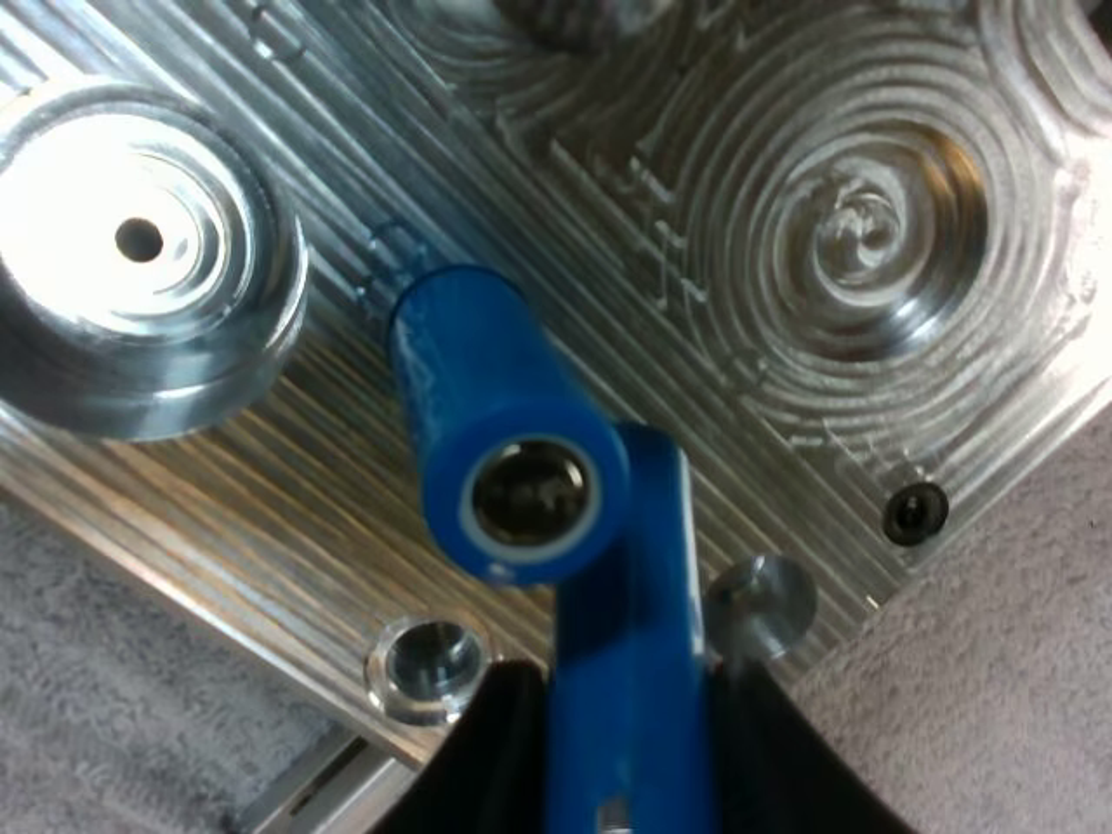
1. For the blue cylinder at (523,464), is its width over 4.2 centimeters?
no
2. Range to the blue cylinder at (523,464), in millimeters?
92 millimeters
